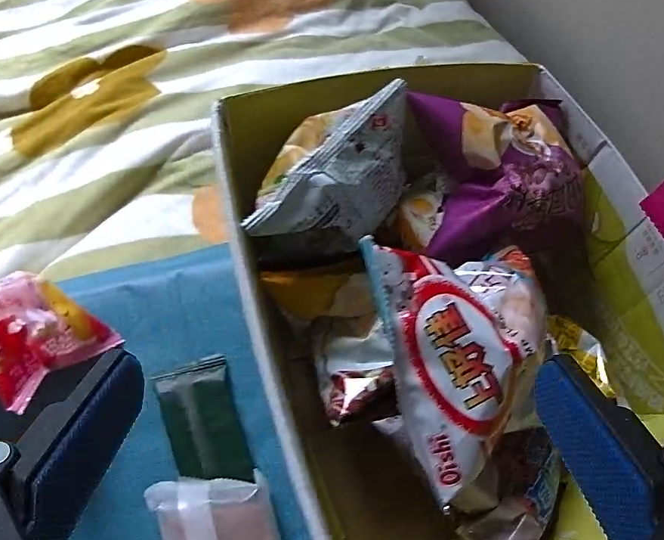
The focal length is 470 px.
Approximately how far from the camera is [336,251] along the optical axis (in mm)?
257

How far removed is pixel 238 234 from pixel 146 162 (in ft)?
1.389

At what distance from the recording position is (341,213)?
0.795ft

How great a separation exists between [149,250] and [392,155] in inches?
13.93

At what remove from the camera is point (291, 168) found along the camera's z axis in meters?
0.239

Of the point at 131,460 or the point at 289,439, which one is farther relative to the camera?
the point at 131,460

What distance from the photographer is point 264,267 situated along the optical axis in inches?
9.81

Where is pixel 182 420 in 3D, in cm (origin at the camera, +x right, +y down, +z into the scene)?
(-9.7, 9.9, 28.2)

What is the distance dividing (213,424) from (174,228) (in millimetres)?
306

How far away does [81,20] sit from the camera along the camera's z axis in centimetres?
69.5

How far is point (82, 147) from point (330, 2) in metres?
0.543

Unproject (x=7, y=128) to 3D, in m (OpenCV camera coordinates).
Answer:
(-0.533, -0.216, 0.596)

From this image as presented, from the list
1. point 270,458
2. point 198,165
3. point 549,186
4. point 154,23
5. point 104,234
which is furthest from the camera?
point 154,23

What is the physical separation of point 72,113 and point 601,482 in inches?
29.21

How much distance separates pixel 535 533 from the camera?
0.197m

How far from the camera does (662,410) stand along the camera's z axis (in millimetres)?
249

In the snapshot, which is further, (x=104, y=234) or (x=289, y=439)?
(x=104, y=234)

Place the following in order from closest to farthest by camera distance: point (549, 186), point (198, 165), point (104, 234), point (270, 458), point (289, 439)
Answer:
point (289, 439)
point (549, 186)
point (270, 458)
point (104, 234)
point (198, 165)

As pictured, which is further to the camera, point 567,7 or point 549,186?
point 567,7

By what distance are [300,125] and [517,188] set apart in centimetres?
12.9

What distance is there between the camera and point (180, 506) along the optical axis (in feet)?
0.768

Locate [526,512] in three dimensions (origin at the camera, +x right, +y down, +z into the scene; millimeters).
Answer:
(98, 126, 200)

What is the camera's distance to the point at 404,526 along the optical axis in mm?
260
